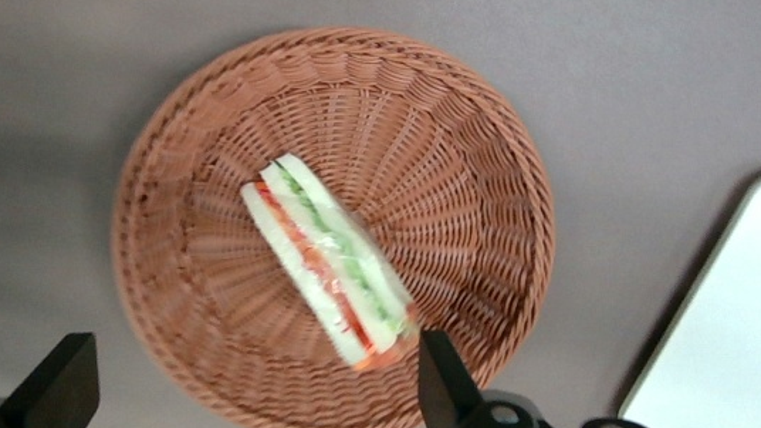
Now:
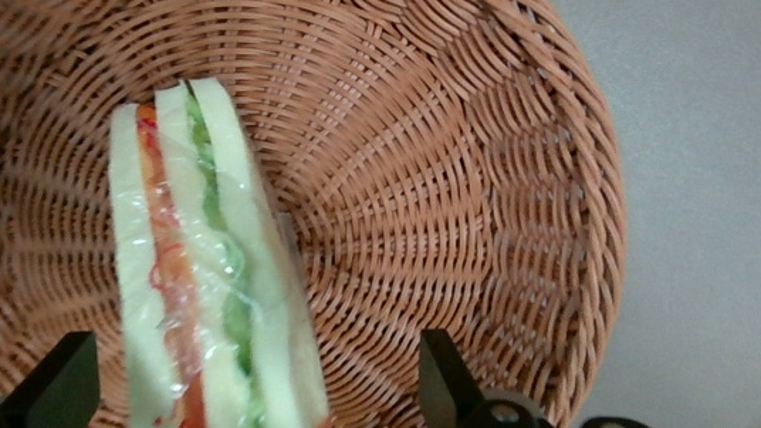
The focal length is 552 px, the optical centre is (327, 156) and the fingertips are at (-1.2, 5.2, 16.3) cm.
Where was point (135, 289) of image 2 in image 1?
[300, 273]
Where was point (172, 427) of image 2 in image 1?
[344, 323]
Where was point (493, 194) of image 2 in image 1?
[483, 204]
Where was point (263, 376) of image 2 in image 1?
[374, 288]
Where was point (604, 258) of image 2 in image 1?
[544, 242]
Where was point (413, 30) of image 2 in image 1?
[436, 114]
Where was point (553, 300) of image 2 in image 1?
[517, 265]
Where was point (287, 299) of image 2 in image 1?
[373, 252]
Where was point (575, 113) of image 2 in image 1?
[525, 166]
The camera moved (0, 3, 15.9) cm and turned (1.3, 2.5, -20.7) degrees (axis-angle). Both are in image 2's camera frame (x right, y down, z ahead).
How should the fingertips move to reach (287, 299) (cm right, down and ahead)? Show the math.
Same point in image 1: (373, 252)
Lens distortion: small, but there's too little parallax to triangulate reliably
Depth by eye: about 18.2 cm
Right of the camera = (x - centre x) * depth / focal length = (287 - 327) * 18.2 / 552 = -1.3 cm
Down from the camera = (y - centre y) * depth / focal length = (299 - 156) * 18.2 / 552 = 4.7 cm
From the fingertips = (right, down, depth) - fingertips = (-1.3, 4.7, 18.2) - (-1.2, 5.2, 16.3) = (-0.1, -0.5, 1.9) cm
Between the fingers? no
